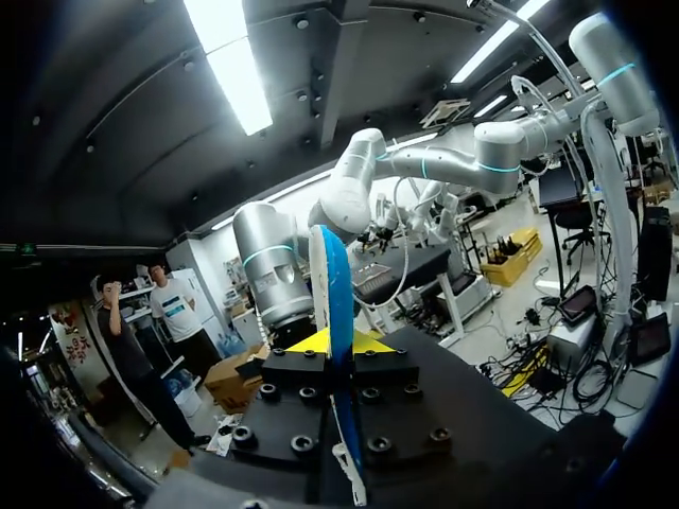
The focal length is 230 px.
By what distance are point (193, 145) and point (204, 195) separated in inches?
69.99

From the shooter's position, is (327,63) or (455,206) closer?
(455,206)

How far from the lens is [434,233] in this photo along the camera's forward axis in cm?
196.9

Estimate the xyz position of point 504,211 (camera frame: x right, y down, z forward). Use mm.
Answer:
(3957, -911, 4359)

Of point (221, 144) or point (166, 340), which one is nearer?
point (166, 340)

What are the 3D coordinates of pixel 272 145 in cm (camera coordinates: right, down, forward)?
(-135.3, -201.1, 389.6)

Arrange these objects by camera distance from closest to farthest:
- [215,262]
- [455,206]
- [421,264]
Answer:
[421,264], [455,206], [215,262]

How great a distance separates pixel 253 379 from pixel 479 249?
2821 millimetres

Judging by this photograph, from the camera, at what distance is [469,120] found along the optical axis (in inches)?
189.02

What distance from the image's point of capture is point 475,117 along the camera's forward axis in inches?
181.24

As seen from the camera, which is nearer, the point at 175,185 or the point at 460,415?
the point at 460,415

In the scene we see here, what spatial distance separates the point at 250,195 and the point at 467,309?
4.313 m

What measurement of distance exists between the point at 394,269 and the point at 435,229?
76.6 centimetres

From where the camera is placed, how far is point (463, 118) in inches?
184.27

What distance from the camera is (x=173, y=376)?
2006 mm

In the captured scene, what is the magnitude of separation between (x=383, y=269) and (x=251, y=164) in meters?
4.011

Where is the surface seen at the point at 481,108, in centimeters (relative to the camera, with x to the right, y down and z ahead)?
(345.7, -348.4, 394.5)

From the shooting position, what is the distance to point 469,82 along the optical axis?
11.046ft

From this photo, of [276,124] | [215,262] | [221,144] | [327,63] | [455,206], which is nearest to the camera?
[455,206]

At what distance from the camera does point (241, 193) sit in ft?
14.092

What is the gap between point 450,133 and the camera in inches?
199.39

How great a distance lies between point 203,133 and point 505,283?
4237 mm

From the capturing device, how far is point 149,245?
10.864ft
